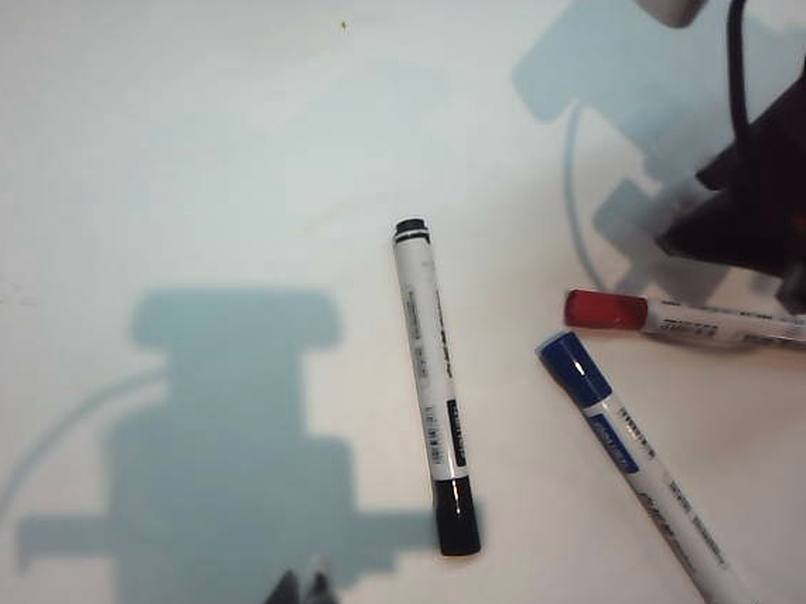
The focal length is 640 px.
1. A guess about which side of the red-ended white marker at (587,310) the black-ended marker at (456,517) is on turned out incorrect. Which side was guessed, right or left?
right
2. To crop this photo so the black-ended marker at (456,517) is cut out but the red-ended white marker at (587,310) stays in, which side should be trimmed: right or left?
left
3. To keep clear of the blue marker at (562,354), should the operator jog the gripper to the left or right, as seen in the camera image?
left
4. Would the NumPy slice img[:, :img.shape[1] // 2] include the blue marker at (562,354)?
no
